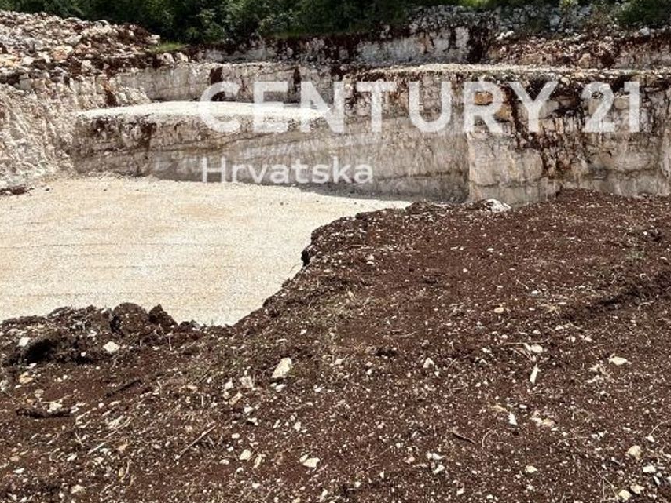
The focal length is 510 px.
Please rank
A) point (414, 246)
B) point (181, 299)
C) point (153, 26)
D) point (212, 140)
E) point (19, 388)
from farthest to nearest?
point (153, 26) > point (212, 140) > point (181, 299) > point (414, 246) > point (19, 388)

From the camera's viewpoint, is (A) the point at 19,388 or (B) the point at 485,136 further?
(B) the point at 485,136

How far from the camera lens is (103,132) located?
18.4 metres

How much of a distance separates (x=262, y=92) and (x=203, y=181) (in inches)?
196

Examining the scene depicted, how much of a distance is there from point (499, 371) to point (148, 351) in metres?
3.38

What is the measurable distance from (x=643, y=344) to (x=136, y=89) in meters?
21.2

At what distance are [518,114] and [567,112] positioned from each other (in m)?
1.28

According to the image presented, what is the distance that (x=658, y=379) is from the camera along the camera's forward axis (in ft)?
12.2

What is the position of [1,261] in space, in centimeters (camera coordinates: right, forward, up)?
(-645, 1195, 12)

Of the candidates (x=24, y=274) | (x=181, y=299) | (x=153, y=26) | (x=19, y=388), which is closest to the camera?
(x=19, y=388)

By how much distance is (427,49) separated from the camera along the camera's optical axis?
19.3 m

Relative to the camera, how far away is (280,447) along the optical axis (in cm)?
406

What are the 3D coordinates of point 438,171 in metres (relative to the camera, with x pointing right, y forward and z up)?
(3.11, 14.60, 2.48)

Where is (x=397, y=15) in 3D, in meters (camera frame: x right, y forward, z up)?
(2.66, 19.92, 10.11)

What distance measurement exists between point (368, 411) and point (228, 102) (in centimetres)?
1787

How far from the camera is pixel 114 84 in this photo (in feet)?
67.1

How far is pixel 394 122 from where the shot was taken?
14.8 metres

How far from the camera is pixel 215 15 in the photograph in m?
24.5

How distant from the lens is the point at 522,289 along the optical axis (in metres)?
5.15

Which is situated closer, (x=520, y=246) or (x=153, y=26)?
(x=520, y=246)

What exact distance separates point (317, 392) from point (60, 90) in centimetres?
1798

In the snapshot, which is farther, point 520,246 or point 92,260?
point 92,260

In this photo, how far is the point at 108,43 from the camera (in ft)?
77.2
